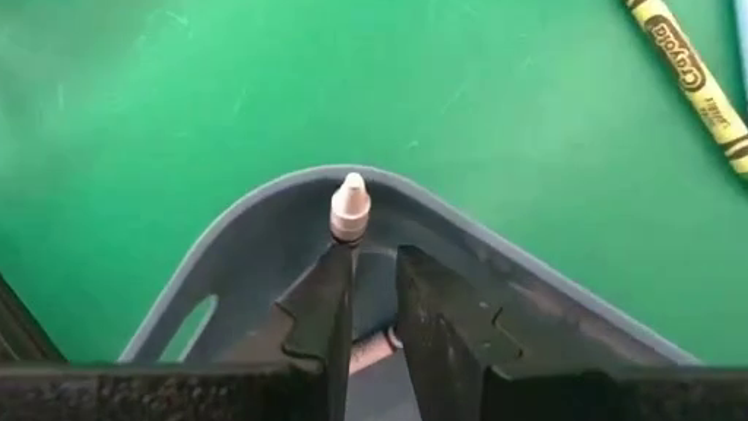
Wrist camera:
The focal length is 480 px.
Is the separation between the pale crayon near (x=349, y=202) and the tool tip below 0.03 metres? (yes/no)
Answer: yes
